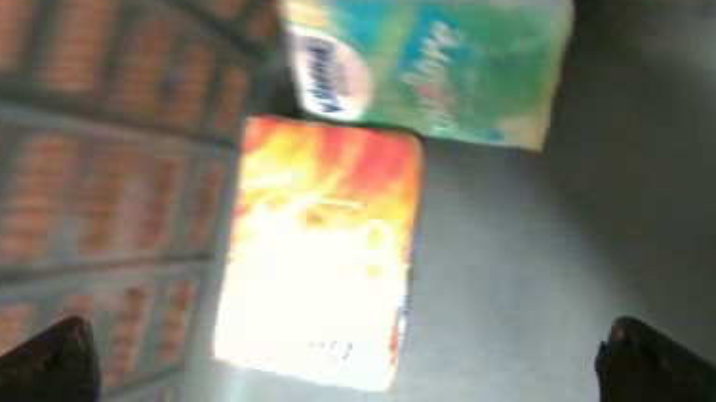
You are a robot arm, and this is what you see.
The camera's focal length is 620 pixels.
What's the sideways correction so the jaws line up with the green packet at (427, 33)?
It's 2.3 centimetres right.
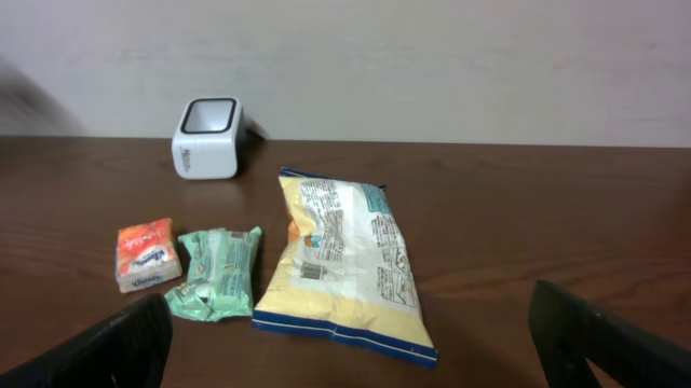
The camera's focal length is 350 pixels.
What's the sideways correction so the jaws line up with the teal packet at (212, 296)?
It's 10.4 centimetres left.
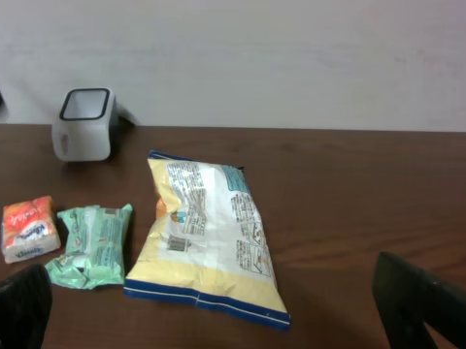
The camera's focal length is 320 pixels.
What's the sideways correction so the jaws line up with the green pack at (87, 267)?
It's 10.4 centimetres left.
